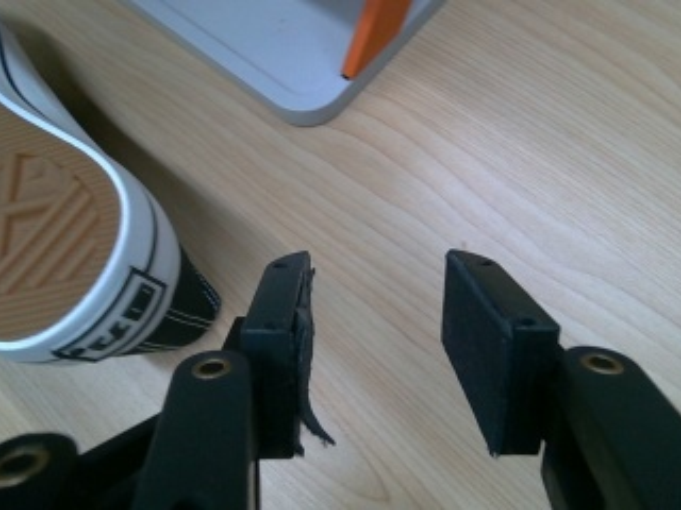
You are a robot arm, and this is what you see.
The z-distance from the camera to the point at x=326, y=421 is 189 mm.
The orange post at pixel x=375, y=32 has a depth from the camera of 208 mm.
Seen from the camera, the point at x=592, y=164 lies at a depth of 211 mm.
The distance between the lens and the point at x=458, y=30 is 237 mm.
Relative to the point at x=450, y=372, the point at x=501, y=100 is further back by 34 mm.
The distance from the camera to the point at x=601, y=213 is 204 mm.
